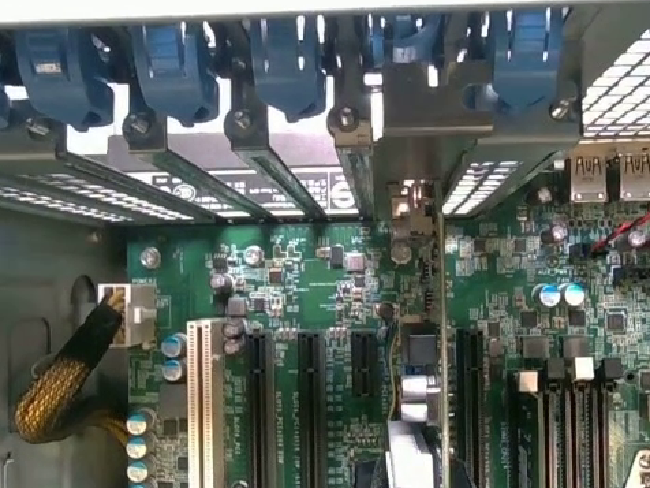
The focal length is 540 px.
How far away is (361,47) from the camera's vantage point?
0.103 meters

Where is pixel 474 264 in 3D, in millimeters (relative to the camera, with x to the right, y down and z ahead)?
(59, 8, 208)

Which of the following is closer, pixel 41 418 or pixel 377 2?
pixel 377 2

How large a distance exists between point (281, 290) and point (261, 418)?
5.1 cm

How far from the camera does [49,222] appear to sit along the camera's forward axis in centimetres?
18.9

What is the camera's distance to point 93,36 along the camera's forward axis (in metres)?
0.101

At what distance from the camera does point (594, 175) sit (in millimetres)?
190

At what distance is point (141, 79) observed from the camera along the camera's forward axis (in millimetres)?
96

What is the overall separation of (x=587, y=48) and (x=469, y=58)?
0.025m

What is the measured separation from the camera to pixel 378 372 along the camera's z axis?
20.8cm

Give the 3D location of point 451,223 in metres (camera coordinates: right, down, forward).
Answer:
(0.050, -0.008, 0.211)

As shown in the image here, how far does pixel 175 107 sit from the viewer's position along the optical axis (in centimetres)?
10.0

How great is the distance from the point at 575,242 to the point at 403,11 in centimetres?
16.6

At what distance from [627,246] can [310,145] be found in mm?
145

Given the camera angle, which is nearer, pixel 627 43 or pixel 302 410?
pixel 627 43

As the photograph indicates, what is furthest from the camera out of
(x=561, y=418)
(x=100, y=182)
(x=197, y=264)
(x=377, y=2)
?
(x=197, y=264)

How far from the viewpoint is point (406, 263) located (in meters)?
0.211

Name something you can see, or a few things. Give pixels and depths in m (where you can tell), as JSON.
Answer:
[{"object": "gpu", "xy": [418, 386]}, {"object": "green motherboard", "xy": [587, 351], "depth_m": 0.198}]
